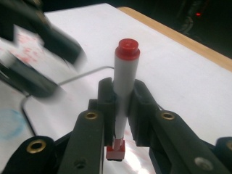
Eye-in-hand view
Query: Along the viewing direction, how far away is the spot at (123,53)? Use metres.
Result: 0.07 metres
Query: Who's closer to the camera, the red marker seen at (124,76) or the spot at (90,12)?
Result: the red marker seen at (124,76)
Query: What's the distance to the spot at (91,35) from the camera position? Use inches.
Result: 14 inches
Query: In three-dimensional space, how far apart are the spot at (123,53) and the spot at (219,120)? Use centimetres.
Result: 23 centimetres
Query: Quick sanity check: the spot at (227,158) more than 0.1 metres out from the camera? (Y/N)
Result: N
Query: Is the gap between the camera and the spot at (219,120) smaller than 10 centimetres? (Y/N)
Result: N
